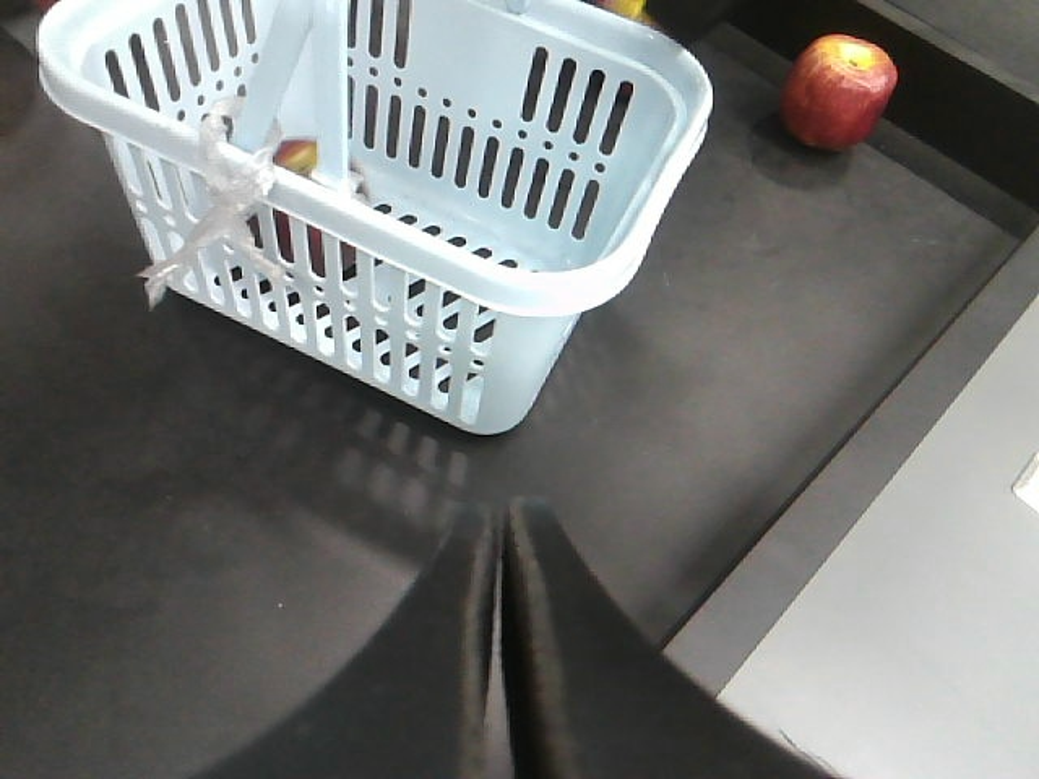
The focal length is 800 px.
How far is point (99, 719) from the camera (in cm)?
32.3
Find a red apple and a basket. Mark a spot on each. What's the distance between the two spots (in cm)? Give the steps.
Red apple: pixel (838, 88), depth ≈ 57.7 cm
Basket: pixel (521, 138), depth ≈ 46.1 cm
Offset in the image plane ≈ 23.7 cm
Depth offset = 57.7 - 46.1 = 11.6 cm
Total distance = √(offset in the image plane² + depth offset²) = √(23.7² + 11.6²) = 26.4 cm
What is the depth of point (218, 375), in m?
0.43
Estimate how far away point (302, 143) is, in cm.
49.4
